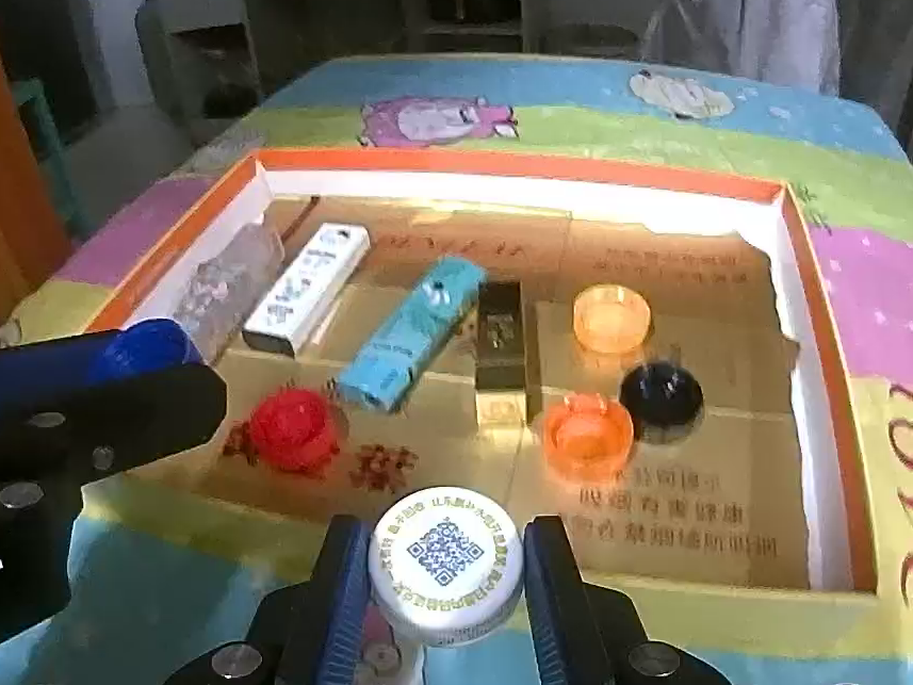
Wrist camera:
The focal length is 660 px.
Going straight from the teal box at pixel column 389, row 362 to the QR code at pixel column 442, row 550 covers 13 centimeters.
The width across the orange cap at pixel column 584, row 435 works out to 3 centimeters.
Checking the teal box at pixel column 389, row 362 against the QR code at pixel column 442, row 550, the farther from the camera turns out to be the teal box.
